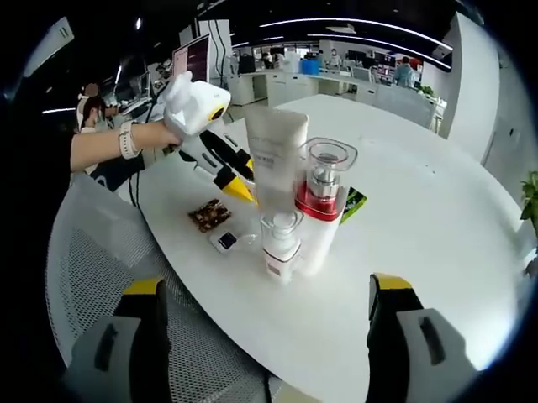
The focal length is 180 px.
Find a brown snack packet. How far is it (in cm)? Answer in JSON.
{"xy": [210, 213], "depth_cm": 29.9}
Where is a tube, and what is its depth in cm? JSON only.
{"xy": [276, 159], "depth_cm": 13.9}
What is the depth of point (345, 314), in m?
0.17
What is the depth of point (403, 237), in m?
0.23
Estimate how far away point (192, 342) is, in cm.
14.5
